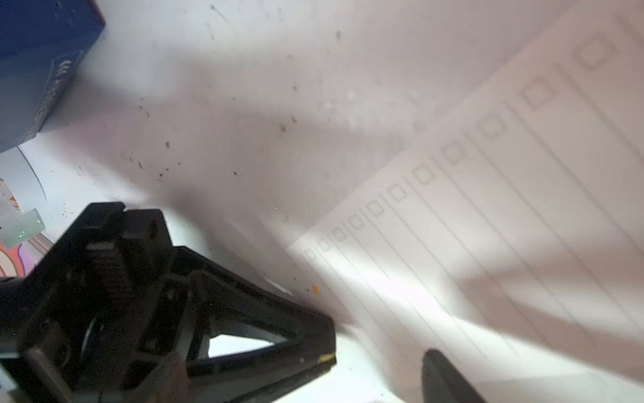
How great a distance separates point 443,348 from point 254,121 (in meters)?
0.097

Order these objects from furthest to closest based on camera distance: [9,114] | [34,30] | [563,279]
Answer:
[9,114] > [34,30] > [563,279]

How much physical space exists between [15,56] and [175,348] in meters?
0.120

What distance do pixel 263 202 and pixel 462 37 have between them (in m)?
0.091

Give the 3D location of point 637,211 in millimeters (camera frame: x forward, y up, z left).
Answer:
(68, -2, -61)

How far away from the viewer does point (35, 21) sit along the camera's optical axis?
0.121 m

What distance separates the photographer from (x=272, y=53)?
0.301 ft

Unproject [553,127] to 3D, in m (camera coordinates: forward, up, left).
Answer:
(0.067, 0.014, -0.045)

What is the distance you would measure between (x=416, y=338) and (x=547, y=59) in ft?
0.314

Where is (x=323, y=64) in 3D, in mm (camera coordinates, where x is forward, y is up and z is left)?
(85, 33, 0)

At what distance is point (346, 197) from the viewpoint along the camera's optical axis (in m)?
0.107

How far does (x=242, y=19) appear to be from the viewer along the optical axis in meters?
0.091

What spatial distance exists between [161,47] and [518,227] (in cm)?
12.7

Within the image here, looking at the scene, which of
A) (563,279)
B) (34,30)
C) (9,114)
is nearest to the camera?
(563,279)

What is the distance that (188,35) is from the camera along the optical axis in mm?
107

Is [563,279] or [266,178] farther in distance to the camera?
[266,178]

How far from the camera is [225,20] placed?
0.094 m

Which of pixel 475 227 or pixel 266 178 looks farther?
pixel 266 178

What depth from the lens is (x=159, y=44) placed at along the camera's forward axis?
0.119 meters

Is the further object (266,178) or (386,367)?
(386,367)

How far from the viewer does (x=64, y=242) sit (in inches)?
5.12

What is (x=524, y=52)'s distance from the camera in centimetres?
6.3

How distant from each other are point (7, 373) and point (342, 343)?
0.409 feet
